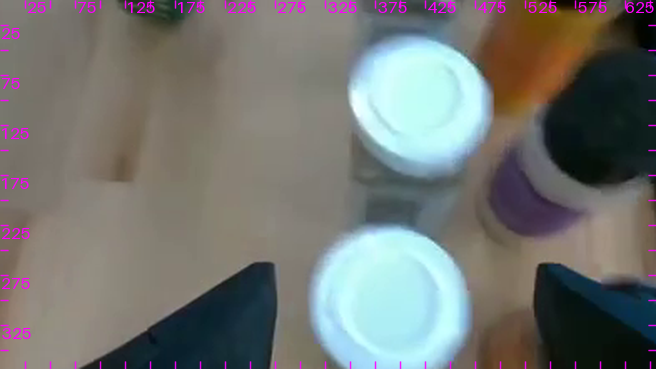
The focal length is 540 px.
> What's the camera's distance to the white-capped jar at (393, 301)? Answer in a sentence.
The picture puts the white-capped jar at (393, 301) at a depth of 13.7cm.
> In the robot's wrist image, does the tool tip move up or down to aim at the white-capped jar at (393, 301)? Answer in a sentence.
Going by the hand-eye camera, the hand must shift toward the white-capped jar at (393, 301) down.
